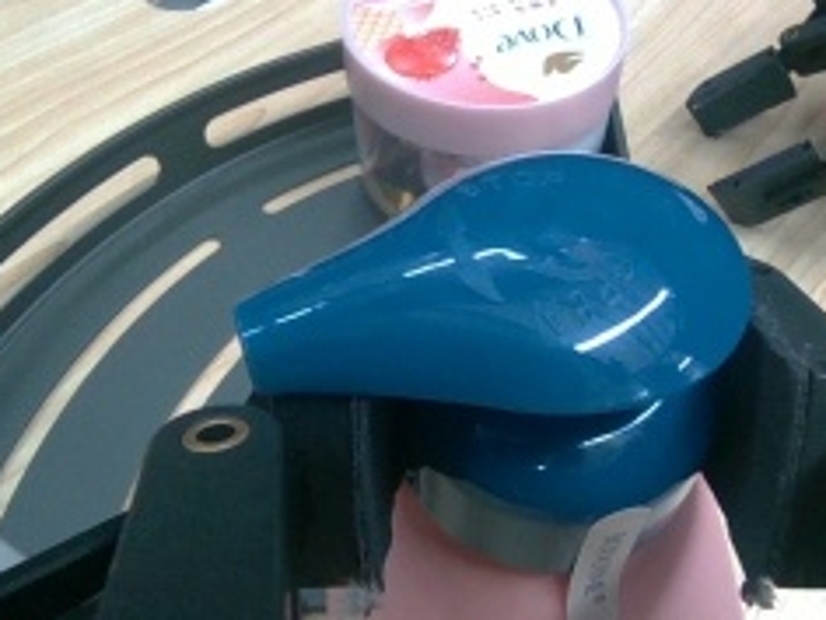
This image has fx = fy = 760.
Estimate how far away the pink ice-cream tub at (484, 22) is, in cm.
25.8
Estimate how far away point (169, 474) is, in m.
0.067
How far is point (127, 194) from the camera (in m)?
0.289
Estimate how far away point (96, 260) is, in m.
0.271
